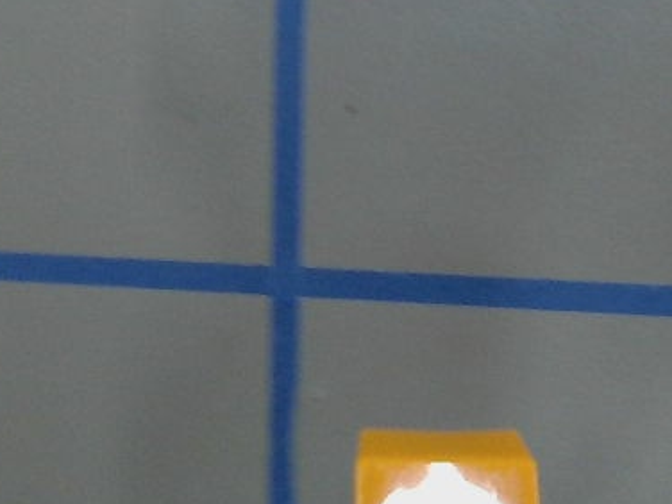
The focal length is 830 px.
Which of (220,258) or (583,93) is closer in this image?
(583,93)

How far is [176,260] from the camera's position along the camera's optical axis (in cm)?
27.1

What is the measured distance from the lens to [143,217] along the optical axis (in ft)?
0.892

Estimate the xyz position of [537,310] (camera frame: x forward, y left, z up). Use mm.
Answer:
(255, -62, -18)

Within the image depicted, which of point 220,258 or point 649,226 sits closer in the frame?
point 649,226

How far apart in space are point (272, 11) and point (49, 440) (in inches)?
6.31

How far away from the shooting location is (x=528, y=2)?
0.247m

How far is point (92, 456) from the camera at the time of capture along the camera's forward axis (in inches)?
11.10

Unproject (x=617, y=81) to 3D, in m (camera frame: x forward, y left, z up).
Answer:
(0.245, -0.085, 0.052)

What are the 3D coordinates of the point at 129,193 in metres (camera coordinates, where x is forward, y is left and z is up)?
(0.272, 0.067, 0.019)

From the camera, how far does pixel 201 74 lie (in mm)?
265

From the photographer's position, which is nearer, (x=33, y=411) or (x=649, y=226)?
(x=649, y=226)

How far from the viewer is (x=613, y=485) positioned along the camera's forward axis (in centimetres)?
25.5

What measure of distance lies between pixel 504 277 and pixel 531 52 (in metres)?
0.070

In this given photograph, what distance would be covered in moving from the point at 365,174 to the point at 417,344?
56 millimetres

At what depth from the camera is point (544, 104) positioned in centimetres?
24.9

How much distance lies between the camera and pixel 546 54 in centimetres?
24.8

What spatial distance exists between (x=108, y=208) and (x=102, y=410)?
6.7 centimetres

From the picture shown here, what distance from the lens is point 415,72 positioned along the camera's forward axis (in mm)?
254

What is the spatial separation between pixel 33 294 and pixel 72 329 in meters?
0.018

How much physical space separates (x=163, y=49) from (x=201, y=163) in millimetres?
38
